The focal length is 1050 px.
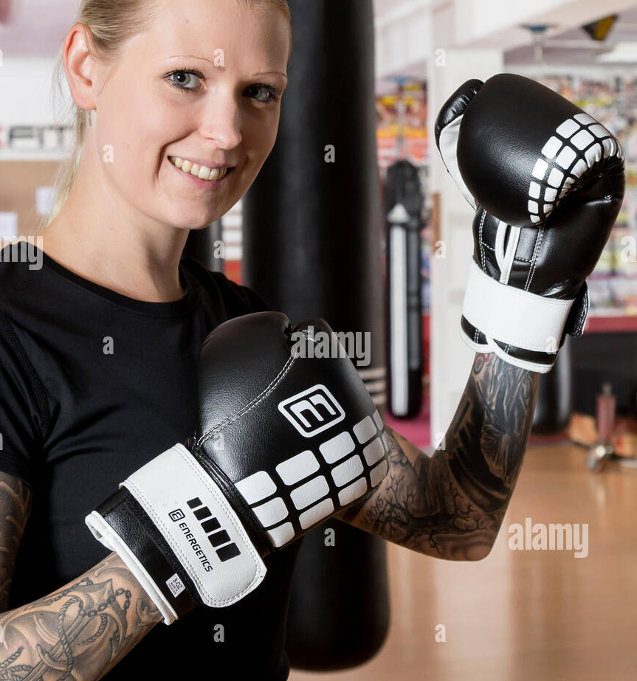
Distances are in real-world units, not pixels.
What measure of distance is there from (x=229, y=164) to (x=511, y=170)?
325mm

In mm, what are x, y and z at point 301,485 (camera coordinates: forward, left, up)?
(888, 14, -123)

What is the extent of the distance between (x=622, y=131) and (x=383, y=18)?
2039 millimetres

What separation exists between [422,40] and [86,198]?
579 centimetres

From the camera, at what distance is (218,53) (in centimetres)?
95

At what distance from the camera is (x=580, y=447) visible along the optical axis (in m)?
6.99

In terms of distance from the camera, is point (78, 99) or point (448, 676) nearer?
point (78, 99)

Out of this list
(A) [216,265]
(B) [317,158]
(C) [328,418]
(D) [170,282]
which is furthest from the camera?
(A) [216,265]

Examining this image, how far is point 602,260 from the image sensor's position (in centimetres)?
833

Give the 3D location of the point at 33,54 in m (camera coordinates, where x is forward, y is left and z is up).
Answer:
(8.15, 2.18, 2.18)

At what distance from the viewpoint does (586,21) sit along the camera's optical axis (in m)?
5.17

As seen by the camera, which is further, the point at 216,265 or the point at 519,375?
the point at 216,265

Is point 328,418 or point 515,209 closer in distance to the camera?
point 328,418

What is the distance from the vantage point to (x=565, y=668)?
325 cm

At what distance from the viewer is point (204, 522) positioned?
2.80 feet

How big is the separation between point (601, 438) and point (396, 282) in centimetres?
173

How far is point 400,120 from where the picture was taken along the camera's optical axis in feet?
24.9

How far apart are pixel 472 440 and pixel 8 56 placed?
7.75 meters

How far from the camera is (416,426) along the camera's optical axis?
7.27 m

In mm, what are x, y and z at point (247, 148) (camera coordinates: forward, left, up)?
(1004, 67, 181)

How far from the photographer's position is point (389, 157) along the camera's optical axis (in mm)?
8400

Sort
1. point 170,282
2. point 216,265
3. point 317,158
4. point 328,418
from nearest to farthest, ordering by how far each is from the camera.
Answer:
point 328,418, point 170,282, point 317,158, point 216,265

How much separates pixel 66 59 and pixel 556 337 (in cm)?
60
